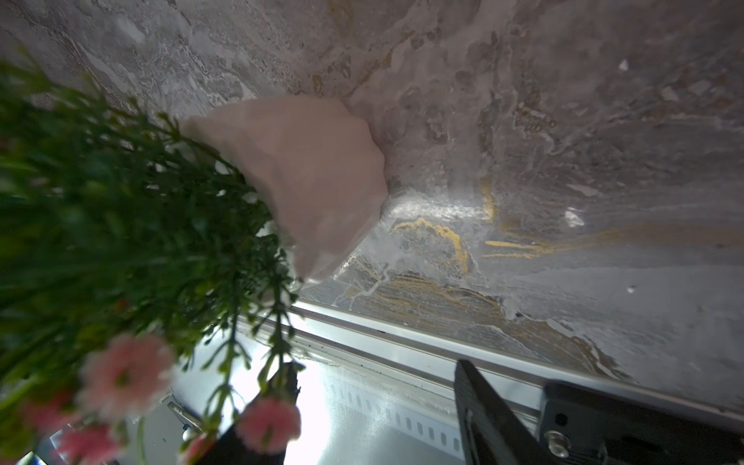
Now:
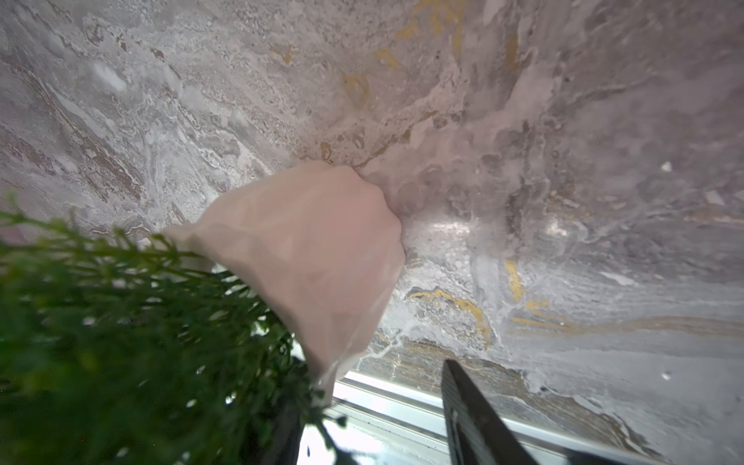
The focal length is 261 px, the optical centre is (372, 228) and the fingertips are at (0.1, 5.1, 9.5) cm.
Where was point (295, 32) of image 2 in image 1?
out of view
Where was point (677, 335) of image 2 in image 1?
[640, 245]
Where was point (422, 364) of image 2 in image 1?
[408, 299]
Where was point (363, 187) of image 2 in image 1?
[348, 118]
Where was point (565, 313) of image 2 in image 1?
[535, 232]
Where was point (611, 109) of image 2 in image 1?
[570, 11]
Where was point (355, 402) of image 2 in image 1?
[348, 344]
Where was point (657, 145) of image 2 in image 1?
[614, 44]
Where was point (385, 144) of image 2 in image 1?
[369, 71]
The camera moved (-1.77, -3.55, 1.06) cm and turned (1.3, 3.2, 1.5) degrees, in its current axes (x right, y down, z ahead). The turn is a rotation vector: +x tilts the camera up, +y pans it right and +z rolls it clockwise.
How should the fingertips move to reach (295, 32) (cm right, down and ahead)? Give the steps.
In image 1: out of view, so can't triangulate
Estimated depth: about 12.4 cm
Right of the camera: about -3.7 cm
Down from the camera: about -8.7 cm
From the fingertips = (right, down, depth) - fingertips = (-3.7, -8.7, 12.4) - (0.1, 5.1, 9.5) = (-3.8, -13.8, 2.9) cm
Between the fingers? no
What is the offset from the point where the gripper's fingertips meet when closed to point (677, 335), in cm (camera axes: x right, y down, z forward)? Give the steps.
In image 1: (640, 245)
Lens distortion: small
Without the rotation = (640, 245) rotated by (-1.3, -3.2, -1.5) degrees = (612, 243)
Shift in y = 243 - 335 = -92 px
Pixels from centre = 243 - 228 = 15 px
Depth = (focal length * move down - pixels from centre * move ahead) / shift = (261 * (-3.55) - 15 * 1.06) / (-92) = (-926.55 - 15.9) / (-92) = -942.45 / (-92) = 10.2 cm
Right of the camera: about 12.0 cm
Down from the camera: about 3.9 cm
From the fingertips = (right, down, depth) - fingertips = (12.0, 3.9, 10.2) - (0.1, 5.1, 9.5) = (11.9, -1.2, 0.7) cm
Between the fingers? no
